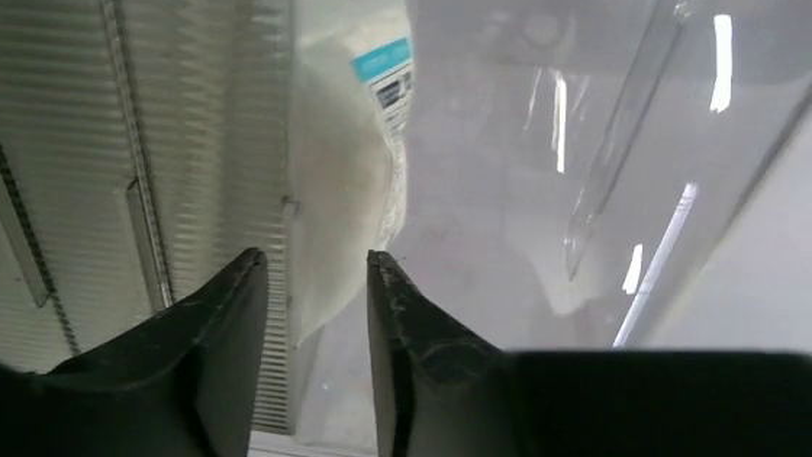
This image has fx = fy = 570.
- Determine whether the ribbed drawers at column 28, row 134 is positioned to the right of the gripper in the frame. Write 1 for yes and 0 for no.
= 0
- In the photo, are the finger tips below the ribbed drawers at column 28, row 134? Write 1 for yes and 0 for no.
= 1
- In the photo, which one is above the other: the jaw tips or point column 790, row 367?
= the jaw tips
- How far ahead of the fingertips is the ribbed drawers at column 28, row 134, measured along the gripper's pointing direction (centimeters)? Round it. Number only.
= 5
